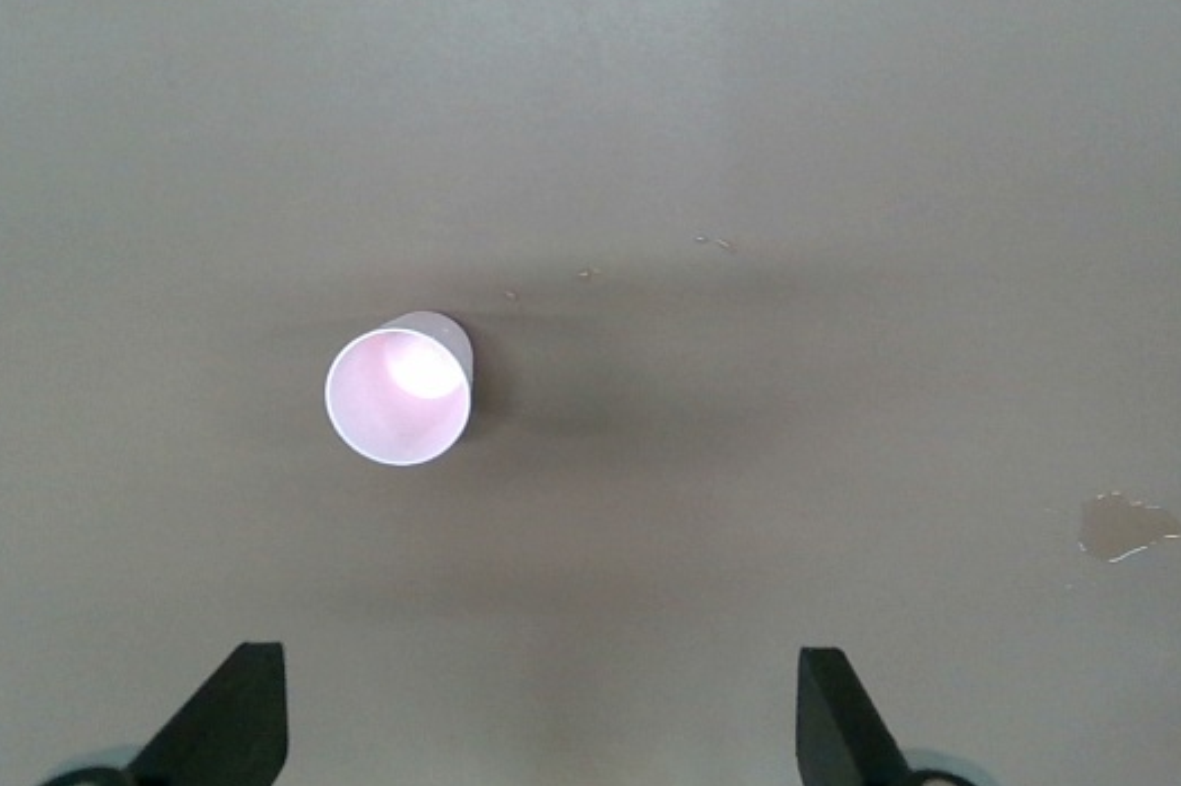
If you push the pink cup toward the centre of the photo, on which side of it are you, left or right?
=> Left.
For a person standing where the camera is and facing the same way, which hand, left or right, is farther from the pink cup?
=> Right.
